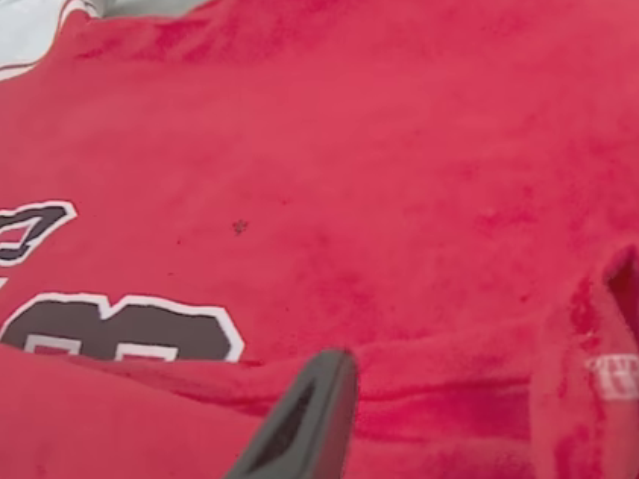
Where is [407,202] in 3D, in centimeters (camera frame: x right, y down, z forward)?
(2.3, -1.0, 19.6)

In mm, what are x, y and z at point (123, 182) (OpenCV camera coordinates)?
(-61, -18, 260)

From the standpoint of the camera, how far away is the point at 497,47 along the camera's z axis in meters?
0.21

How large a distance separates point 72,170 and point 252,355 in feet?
0.40

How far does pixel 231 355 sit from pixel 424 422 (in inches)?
2.37

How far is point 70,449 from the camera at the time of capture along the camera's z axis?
182 mm

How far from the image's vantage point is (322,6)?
0.26 m

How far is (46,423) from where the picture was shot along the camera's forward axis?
0.613 feet

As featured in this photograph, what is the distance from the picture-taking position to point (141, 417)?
0.18 meters

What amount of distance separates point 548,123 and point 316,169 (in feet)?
0.23

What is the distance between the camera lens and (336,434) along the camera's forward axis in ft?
0.30

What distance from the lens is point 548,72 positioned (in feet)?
0.65

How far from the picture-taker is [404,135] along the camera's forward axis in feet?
0.70

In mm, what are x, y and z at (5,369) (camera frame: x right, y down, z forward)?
(-74, 31, 200)

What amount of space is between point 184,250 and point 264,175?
0.103 ft

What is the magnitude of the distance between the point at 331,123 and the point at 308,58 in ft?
0.12

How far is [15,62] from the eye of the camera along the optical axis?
0.36 meters
